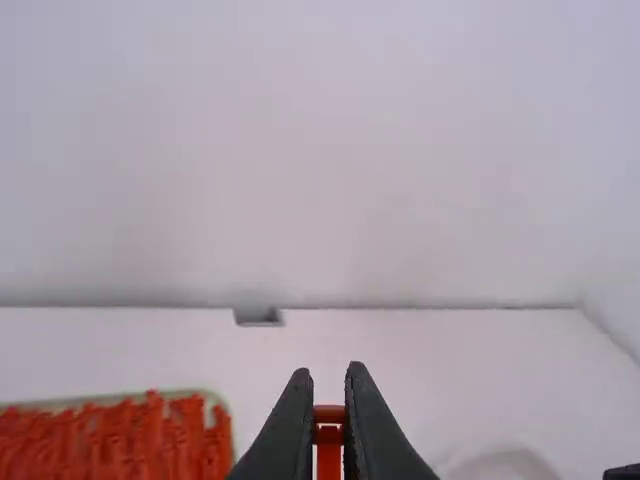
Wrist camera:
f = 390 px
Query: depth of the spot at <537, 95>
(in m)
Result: about 0.523m
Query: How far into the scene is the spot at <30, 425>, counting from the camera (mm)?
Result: about 308mm
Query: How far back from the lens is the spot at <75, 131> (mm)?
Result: about 343mm
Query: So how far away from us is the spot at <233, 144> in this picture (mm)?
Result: about 398mm
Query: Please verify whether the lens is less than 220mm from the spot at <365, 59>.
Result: nope
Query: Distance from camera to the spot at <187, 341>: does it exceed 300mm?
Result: yep
